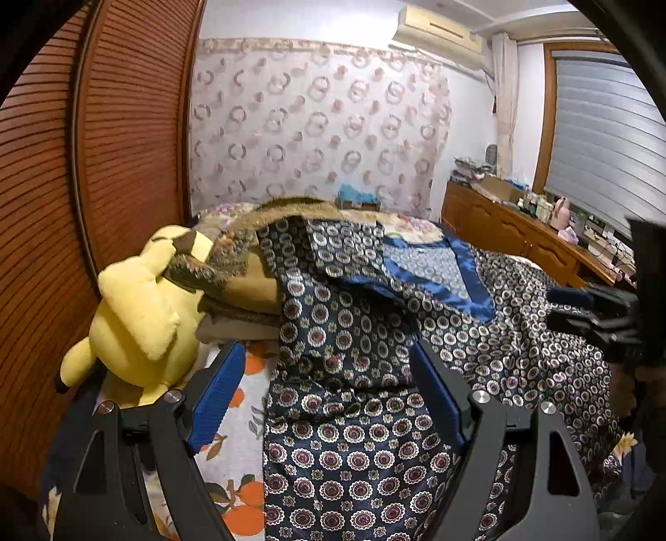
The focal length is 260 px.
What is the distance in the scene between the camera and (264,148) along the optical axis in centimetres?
179.2

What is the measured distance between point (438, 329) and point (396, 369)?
89 millimetres

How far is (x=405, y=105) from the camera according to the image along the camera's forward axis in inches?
66.28

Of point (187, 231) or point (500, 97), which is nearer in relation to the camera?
point (187, 231)

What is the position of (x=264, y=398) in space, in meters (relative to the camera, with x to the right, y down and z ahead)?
(-0.048, 0.092, 0.181)

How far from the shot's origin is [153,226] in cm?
81.6

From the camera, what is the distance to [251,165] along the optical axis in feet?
6.048

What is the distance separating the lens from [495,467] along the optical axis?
3.9cm

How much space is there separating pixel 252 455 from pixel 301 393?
5.9 centimetres

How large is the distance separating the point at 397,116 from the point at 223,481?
227.2cm

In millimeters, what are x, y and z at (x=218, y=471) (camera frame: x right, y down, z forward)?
(-71, 126, 123)

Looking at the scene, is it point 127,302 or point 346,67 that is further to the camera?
point 346,67

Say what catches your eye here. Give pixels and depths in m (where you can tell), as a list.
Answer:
- yellow plush toy (141,316): 0.315 m
- wooden sideboard (520,233): 1.280 m
- slatted wooden wardrobe (83,167)
- brown-gold cushion (249,266): 0.265 m
- fruit-print bedsheet (237,437): 0.148 m

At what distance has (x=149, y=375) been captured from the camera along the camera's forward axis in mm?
339

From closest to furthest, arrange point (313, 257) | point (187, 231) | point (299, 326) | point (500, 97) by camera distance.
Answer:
point (299, 326) → point (313, 257) → point (187, 231) → point (500, 97)

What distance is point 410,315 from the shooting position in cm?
25.9

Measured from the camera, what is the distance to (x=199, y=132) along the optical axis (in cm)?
164.1

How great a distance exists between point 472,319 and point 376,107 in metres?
2.020
